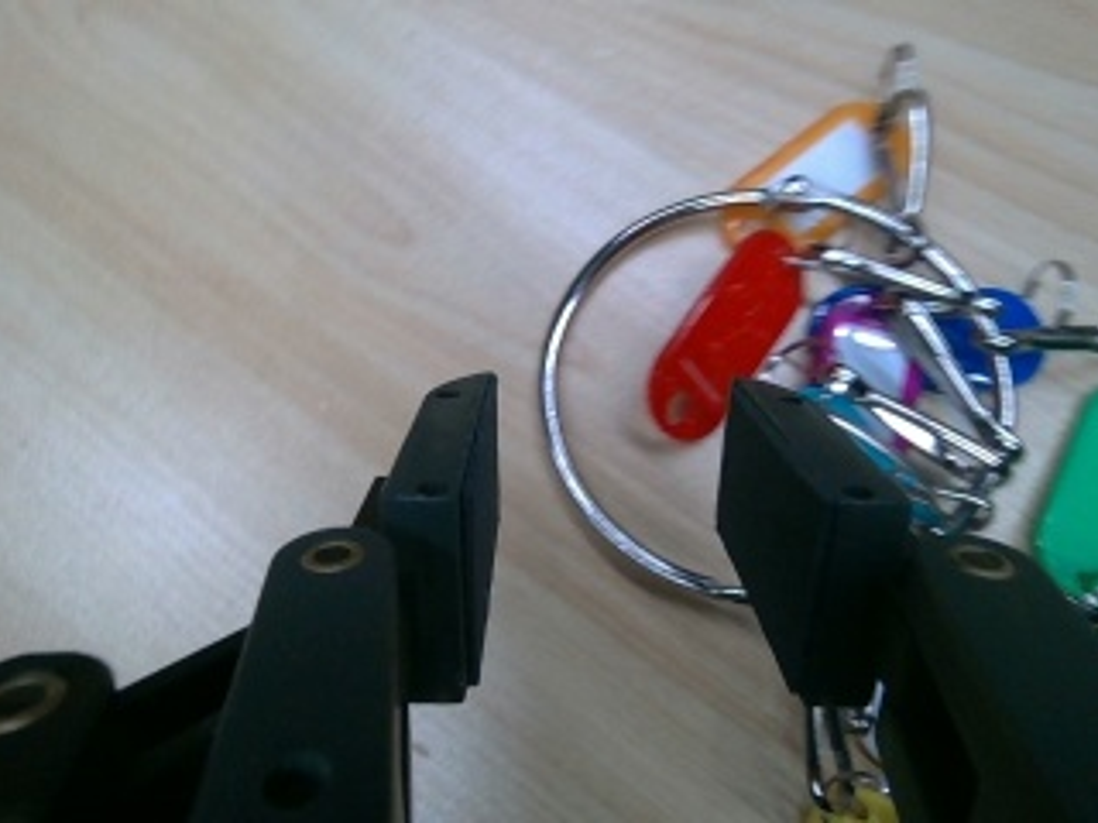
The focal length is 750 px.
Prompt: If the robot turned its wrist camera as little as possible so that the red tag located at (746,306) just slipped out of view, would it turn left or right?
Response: left

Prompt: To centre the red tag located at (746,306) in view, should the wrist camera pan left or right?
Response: right

